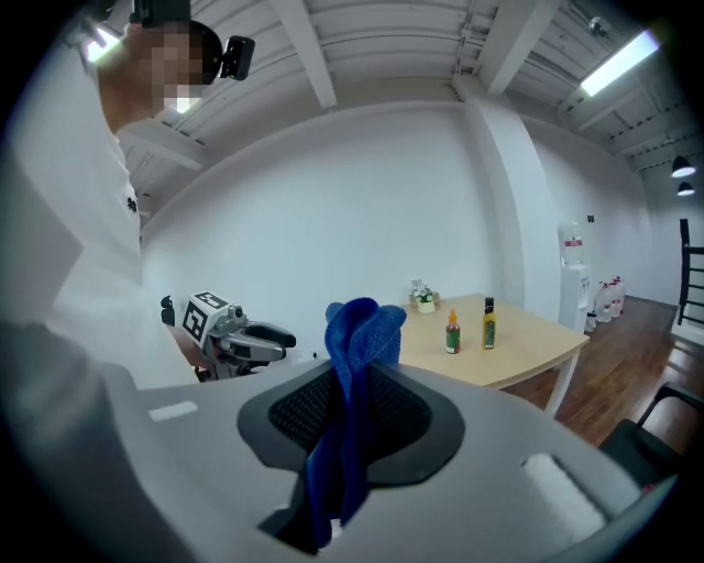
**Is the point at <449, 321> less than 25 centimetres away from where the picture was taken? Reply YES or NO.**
NO

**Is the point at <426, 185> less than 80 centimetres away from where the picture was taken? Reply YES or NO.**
NO

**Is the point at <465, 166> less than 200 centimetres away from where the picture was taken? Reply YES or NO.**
YES

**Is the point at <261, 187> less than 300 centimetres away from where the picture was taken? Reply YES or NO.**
YES

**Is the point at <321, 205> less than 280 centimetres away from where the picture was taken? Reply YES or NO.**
YES

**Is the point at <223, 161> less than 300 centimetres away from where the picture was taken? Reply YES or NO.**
YES

